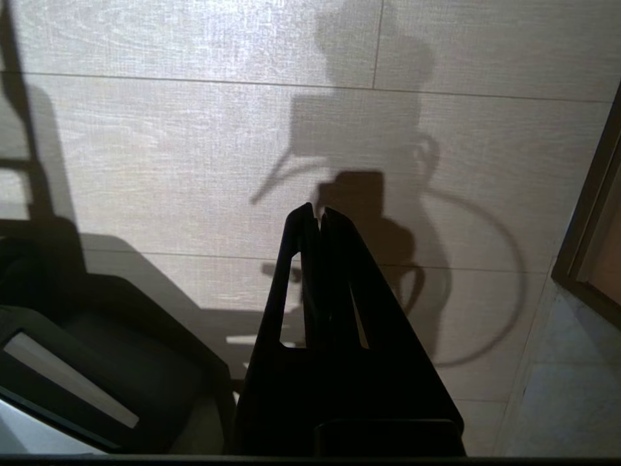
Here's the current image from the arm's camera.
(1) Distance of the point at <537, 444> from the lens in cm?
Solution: Approx. 62.0cm.
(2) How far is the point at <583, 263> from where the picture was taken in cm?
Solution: Approx. 47.1cm.
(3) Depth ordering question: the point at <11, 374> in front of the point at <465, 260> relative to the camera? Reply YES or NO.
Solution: YES.
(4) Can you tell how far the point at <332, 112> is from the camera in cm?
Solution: Approx. 43.6cm.
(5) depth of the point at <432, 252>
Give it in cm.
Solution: Approx. 49.7cm.
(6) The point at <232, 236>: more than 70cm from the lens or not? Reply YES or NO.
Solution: NO.
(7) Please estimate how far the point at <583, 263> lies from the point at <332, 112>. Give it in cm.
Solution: Approx. 31.8cm.
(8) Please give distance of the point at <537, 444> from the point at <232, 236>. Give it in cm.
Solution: Approx. 53.4cm.
